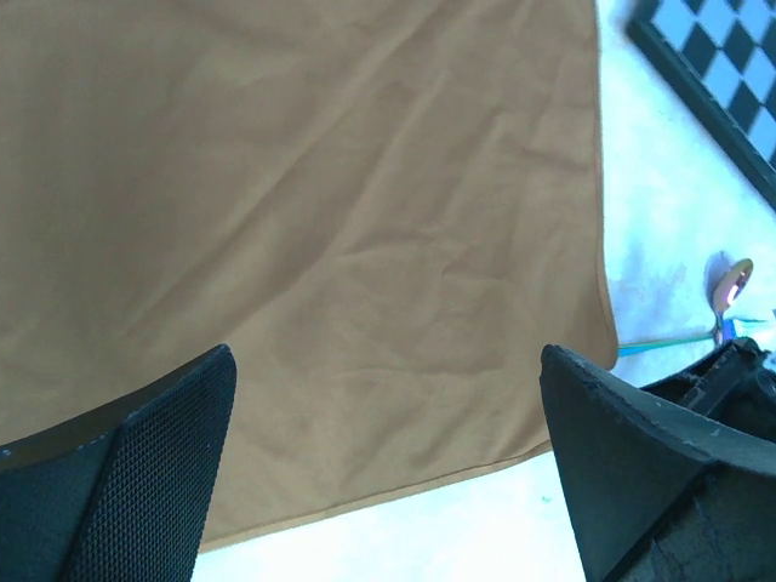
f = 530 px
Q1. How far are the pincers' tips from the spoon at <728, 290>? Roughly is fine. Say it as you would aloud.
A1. Eighteen inches

